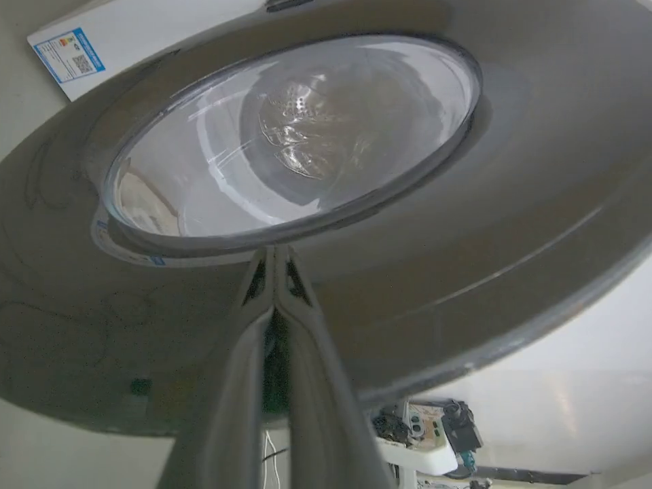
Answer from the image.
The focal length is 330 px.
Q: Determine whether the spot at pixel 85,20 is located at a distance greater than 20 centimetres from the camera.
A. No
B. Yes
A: B
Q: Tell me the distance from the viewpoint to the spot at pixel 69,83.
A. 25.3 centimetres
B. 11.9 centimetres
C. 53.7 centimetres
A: C
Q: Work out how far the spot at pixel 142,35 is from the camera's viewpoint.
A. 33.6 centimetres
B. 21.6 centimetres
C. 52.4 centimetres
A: C
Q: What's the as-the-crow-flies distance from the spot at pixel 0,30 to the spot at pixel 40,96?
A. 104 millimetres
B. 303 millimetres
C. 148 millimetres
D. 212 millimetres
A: A
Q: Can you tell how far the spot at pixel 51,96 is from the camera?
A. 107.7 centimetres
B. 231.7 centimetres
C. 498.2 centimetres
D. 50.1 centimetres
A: D
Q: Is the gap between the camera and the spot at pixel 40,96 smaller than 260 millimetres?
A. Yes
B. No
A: B
